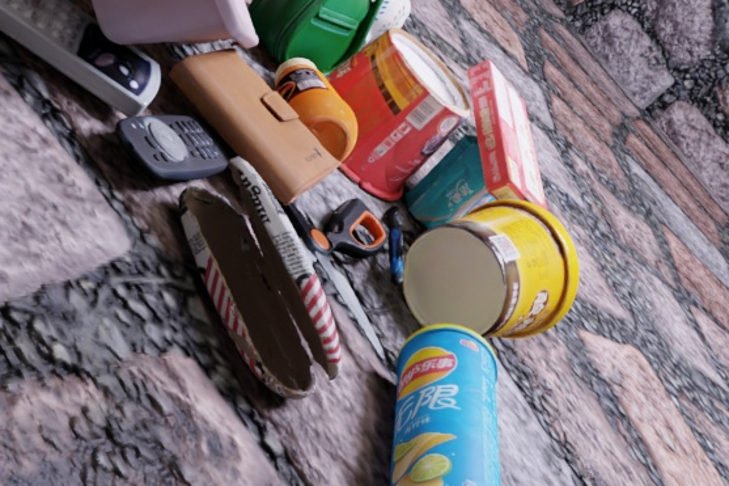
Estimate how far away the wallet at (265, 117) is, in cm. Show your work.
Edge pixels: (195, 54), (313, 187)
Physical span ≈ 13.5 cm
Apparent span = √((313 − 195)² + (187 − 54)²) = 178 px
Focal length ≈ 1200 px
Depth = focal length × physical span ÷ apparent span = 1200 × 13.5 ÷ 178 = 91.0 cm
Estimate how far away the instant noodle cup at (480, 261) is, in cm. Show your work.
Edge pixels: (403, 269), (579, 268)
Physical span ≈ 14.4 cm
Apparent span = √((579 − 403)² + (269 − 268)²) = 176 px
Depth = focal length × physical span ÷ apparent span = 1200 × 14.4 ÷ 176 = 98.2 cm
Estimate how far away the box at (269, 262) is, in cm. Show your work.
Edge pixels: (196, 186), (302, 397)
Physical span ≈ 14.9 cm
Apparent span = √((302 − 196)² + (397 − 186)²) = 236 px
Depth = focal length × physical span ÷ apparent span = 1200 × 14.9 ÷ 236 = 75.8 cm
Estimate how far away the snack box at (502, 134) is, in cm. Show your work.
Edge pixels: (489, 60), (514, 199)
Physical span ≈ 12.9 cm
Apparent span = √((514 − 489)² + (199 − 60)²) = 141 px
Depth = focal length × physical span ÷ apparent span = 1200 × 12.9 ÷ 141 = 109.8 cm
